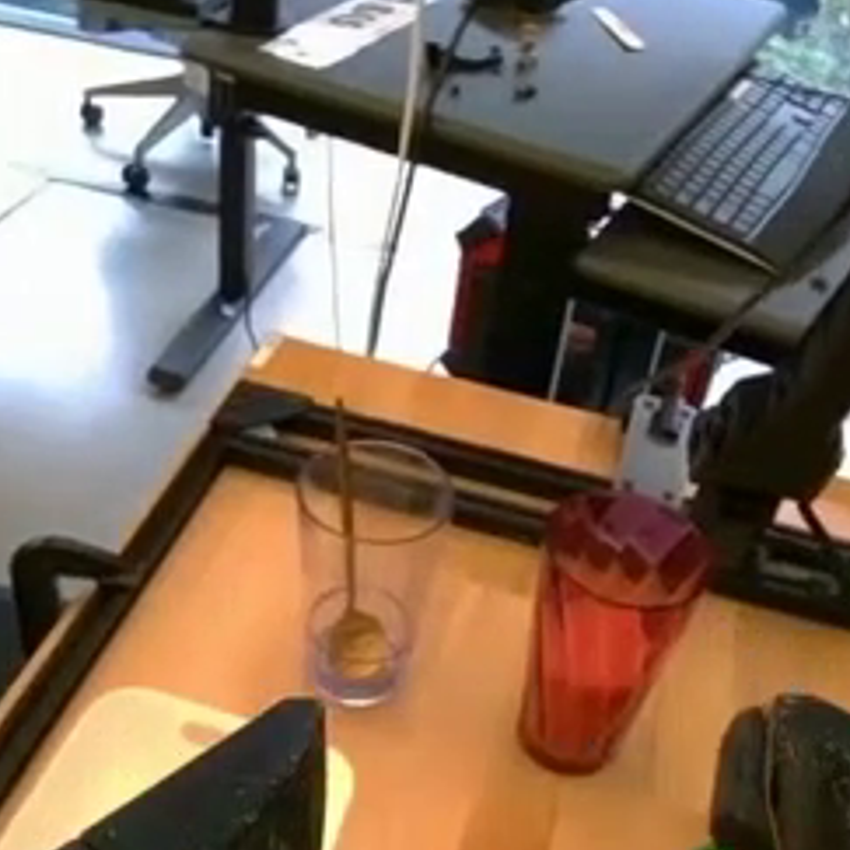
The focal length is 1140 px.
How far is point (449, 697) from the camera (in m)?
0.70
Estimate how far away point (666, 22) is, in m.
1.27
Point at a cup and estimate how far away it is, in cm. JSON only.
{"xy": [610, 631], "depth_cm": 57.7}
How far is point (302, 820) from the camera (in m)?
0.09
